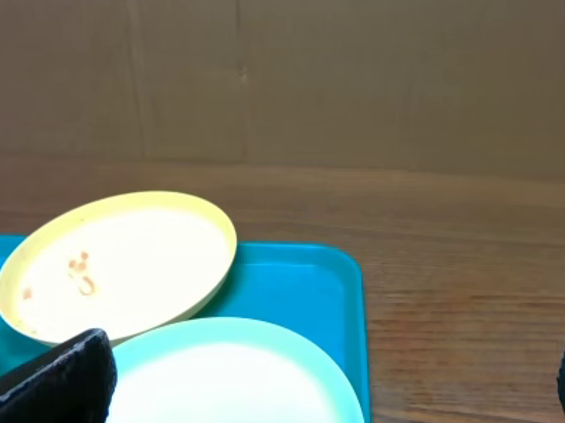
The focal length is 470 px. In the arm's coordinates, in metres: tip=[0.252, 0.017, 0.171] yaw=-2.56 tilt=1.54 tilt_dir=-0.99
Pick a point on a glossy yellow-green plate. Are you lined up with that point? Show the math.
Glossy yellow-green plate: pixel (119, 267)
Where the gripper would land if it went straight down: below the picture
Error right in the picture ≈ -0.189 m
Error up in the picture ≈ 0.262 m
Picture right, in the arm's axes = (cos(yaw), sin(yaw)) = (cos(-2.56), sin(-2.56)) = (-0.836, -0.549)
Picture up, in the arm's axes = (-sin(yaw), cos(yaw)) = (0.549, -0.836)
Move = error right × picture right + error up × picture up = -0.189 × (-0.836, -0.549) + 0.262 × (0.549, -0.836) = (0.302, -0.115) m
Target = tip + move = (0.252, 0.017) + (0.302, -0.115) = (0.554, -0.098) m
Distance to move = √(0.302² + (-0.115)²) = 0.323 m
Lined up (within 0.02 m)? 0.323 ≥ 0.02, so no
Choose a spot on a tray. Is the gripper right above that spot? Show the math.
Tray: pixel (291, 287)
Where the gripper would land if it went straight down: below the picture
Error right in the picture ≈ -0.036 m
Error up in the picture ≈ 0.246 m
Picture right, in the arm's axes = (cos(yaw), sin(yaw)) = (cos(-2.56), sin(-2.56)) = (-0.836, -0.549)
Picture up, in the arm's axes = (-sin(yaw), cos(yaw)) = (0.549, -0.836)
Move = error right × picture right + error up × picture up = -0.036 × (-0.836, -0.549) + 0.246 × (0.549, -0.836) = (0.165, -0.186) m
Target = tip + move = (0.252, 0.017) + (0.165, -0.186) = (0.417, -0.169) m
Distance to move = √(0.165² + (-0.186)²) = 0.249 m
Lined up (within 0.02 m)? 0.249 ≥ 0.02, so no
